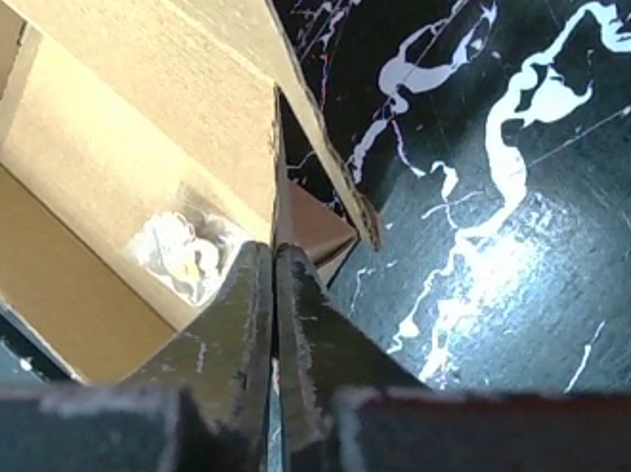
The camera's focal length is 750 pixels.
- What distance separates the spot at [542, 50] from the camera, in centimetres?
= 23.8
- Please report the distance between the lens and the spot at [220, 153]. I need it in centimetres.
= 19.9
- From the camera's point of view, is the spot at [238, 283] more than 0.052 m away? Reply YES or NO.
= YES.
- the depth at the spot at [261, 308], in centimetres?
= 10.7
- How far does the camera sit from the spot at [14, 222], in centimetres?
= 32.3
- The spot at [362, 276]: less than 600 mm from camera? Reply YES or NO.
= YES.
